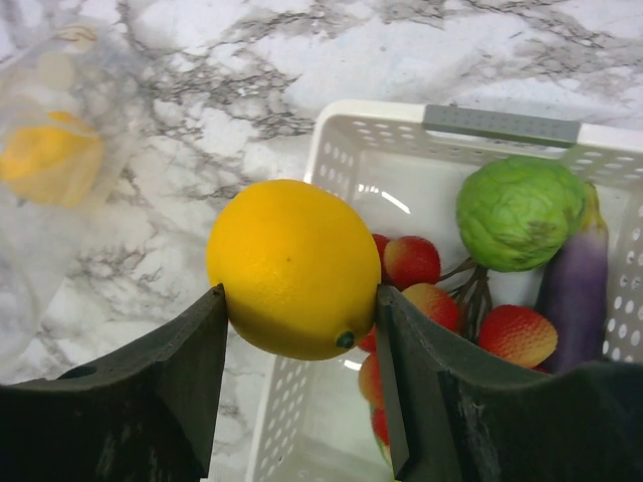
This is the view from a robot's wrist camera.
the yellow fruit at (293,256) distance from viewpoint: 12.9 cm.
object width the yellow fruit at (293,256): 6.4 cm.
